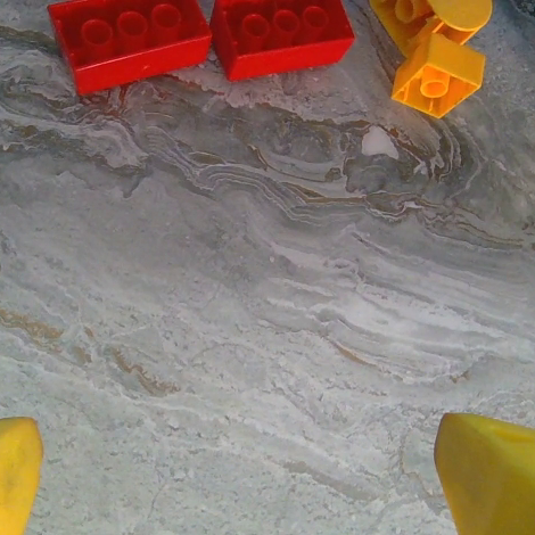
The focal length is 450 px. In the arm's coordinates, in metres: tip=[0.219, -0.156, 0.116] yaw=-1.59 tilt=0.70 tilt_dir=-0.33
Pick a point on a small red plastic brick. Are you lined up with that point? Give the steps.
Small red plastic brick: pixel (116, 42)
Spot straight below the gripper: (176, 407)
Offset right in the image ≈ -0.033 m
Offset up in the image ≈ 0.154 m
Image right, in the arm's axes = (cos(yaw), sin(yaw)) = (cos(-1.59), sin(-1.59)) = (-0.019, -1.000)
Image up, in the arm's axes = (-sin(yaw), cos(yaw)) = (1.000, -0.019)
Move = offset right * image right + offset up * image up = -0.033 * (-0.019, -1.000) + 0.154 * (1.000, -0.019) = (0.155, 0.030) m
Target = tip + move = (0.219, -0.156) + (0.155, 0.030) = (0.374, -0.126) m
Length of the move = sqrt(0.155^2 + 0.030^2) = 0.158 m
Lined up (within 0.02 m)? 0.158 >= 0.02, so no
